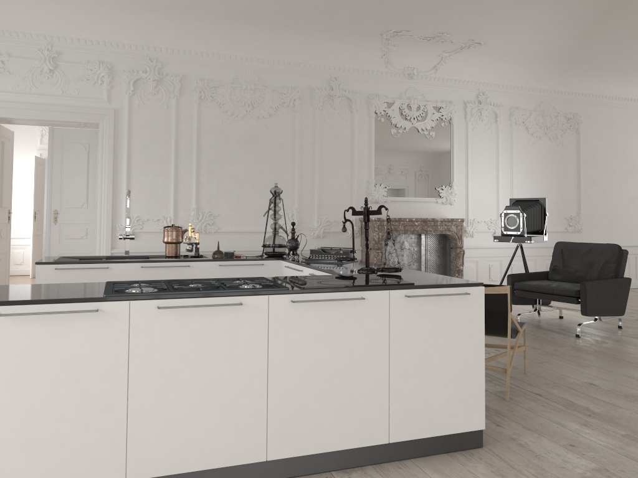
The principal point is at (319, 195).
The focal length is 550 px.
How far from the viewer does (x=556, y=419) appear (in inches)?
134

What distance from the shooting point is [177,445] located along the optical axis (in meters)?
2.42

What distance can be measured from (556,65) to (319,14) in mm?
4491

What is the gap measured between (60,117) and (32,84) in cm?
49

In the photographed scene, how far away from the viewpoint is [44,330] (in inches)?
89.1

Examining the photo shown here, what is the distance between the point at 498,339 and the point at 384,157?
3.51 meters

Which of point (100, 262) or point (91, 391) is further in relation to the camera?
point (100, 262)

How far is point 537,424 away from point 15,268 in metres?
10.9

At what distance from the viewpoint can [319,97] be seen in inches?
315

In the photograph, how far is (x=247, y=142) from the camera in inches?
301

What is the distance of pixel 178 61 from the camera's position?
7360 millimetres

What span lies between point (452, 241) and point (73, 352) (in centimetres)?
671

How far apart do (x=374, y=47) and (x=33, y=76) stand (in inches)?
181

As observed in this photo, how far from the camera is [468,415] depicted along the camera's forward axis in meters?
2.93

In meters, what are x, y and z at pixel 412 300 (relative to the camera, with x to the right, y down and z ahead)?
(0.48, 0.54, 2.84)

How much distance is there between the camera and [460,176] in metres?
8.80

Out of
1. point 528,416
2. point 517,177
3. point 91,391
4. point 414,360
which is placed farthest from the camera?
point 517,177

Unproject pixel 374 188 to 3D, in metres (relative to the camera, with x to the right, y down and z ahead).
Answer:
(0.83, -0.10, 8.25)

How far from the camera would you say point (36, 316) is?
2.25 m

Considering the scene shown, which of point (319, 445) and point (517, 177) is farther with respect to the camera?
point (517, 177)

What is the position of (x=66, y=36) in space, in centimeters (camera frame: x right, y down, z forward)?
(-316, -199, 690)

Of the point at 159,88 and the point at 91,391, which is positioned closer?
the point at 91,391

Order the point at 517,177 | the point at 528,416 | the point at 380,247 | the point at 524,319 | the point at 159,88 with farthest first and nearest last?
the point at 517,177 > the point at 380,247 > the point at 159,88 > the point at 524,319 > the point at 528,416
